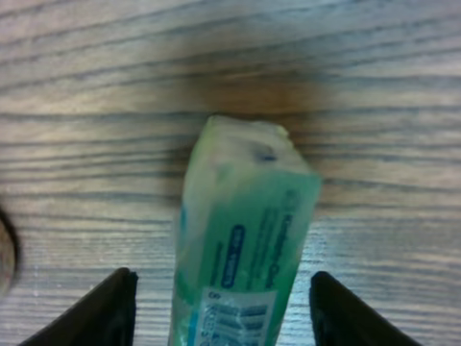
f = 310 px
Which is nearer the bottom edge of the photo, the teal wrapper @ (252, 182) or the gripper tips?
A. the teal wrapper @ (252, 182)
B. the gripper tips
B
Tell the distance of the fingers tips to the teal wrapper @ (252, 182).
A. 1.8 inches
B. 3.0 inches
A
